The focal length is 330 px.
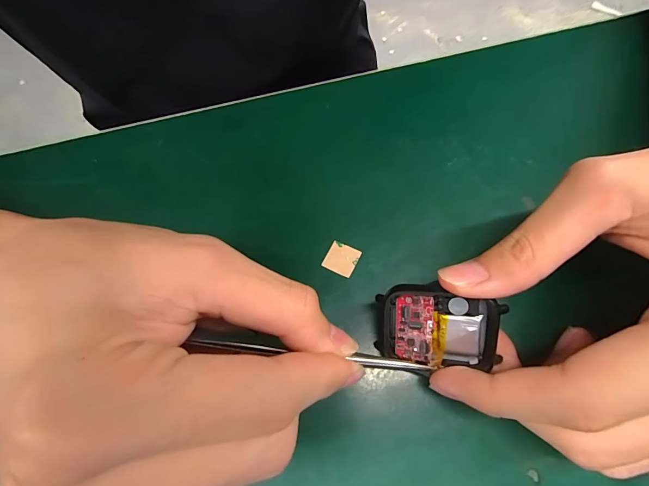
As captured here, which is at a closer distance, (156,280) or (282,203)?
(156,280)

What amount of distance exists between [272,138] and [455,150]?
106 mm

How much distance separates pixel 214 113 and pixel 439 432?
20.4 centimetres

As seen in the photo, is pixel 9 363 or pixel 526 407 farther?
pixel 526 407

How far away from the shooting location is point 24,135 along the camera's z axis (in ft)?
3.779

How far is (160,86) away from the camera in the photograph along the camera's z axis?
11.98 inches

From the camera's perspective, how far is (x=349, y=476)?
0.432 ft

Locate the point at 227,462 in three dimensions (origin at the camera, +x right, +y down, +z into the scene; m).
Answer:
(-0.026, 0.059, 0.089)

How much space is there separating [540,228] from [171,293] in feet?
0.421

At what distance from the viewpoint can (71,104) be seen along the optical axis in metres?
1.188

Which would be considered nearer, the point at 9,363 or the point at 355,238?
the point at 9,363

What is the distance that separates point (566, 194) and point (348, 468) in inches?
5.24

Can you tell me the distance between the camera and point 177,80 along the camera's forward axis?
309 mm

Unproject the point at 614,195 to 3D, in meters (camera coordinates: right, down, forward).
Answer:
(0.097, -0.016, 0.111)

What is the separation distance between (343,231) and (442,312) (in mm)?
64

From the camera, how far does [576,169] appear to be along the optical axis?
121mm

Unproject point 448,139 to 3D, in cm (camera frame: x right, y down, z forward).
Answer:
(7.2, -6.0, 19.2)

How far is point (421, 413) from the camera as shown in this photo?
139 mm

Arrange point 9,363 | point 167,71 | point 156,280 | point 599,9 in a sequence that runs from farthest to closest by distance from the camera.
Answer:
point 599,9 → point 167,71 → point 156,280 → point 9,363

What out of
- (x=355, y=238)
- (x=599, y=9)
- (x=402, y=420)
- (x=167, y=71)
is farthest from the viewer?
(x=599, y=9)

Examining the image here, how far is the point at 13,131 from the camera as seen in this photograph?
3.748ft

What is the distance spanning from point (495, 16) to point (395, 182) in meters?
1.545

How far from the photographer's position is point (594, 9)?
130.0cm
